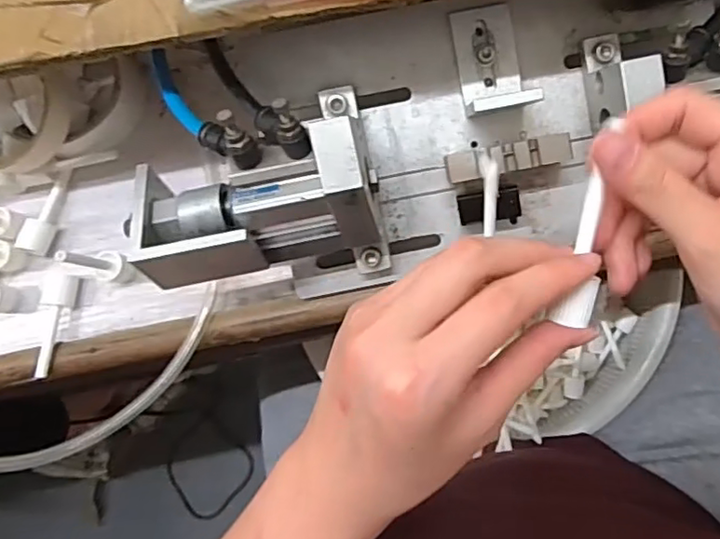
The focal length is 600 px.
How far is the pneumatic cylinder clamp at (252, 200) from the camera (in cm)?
32.5
